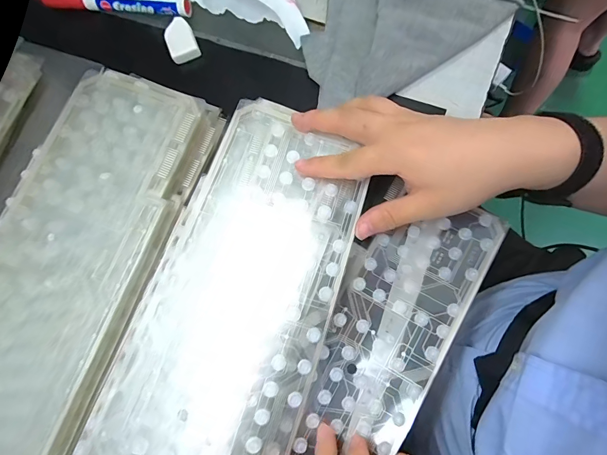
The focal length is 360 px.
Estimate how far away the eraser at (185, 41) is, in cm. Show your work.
Edge pixels: (174, 17), (190, 61)
True size ≈ 4.5 cm
Apparent size = √((190 - 174)² + (61 - 17)²) = 47 px
Distance from the camera = focal length · true size / apparent size = 360 · 4.5 / 47 = 34.5 cm
